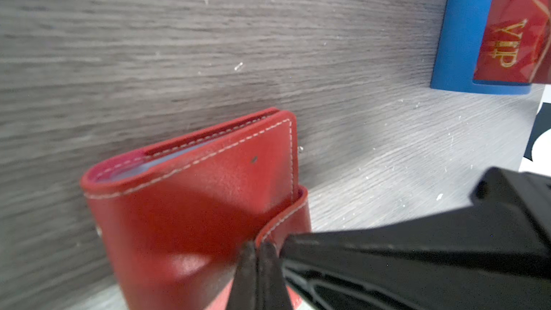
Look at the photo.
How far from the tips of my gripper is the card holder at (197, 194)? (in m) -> About 0.044 m from the card holder.
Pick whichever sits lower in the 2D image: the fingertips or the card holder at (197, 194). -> The fingertips are lower in the 2D image.
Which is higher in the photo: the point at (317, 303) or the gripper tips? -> In the photo, the gripper tips appear higher than the point at (317, 303).
